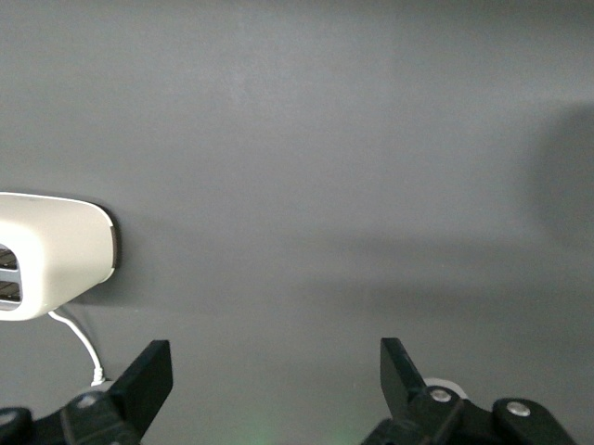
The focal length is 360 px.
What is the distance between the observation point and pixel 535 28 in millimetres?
462

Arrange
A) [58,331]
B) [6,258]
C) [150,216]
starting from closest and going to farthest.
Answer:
[6,258]
[150,216]
[58,331]

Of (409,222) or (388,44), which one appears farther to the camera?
(409,222)

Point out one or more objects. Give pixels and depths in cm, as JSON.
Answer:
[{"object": "white appliance", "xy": [51, 255], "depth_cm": 42.9}]

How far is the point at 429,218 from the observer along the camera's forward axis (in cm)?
52.8

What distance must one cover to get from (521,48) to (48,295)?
0.679 meters

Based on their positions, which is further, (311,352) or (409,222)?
(311,352)

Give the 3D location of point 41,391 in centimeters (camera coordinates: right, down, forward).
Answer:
(-47.7, 30.5, 65.9)

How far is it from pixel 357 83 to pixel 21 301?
509 mm

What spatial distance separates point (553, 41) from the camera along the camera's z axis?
46.3cm

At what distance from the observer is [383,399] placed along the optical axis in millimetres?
603

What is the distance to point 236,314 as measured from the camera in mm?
589

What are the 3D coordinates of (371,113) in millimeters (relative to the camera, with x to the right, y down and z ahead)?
(100, -158, 502)

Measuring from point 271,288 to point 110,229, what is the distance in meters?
0.264

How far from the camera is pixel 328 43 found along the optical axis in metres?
0.486

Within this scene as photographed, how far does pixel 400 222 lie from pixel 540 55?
284 millimetres

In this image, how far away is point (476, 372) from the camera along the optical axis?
22.75 inches

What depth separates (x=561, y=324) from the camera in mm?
549
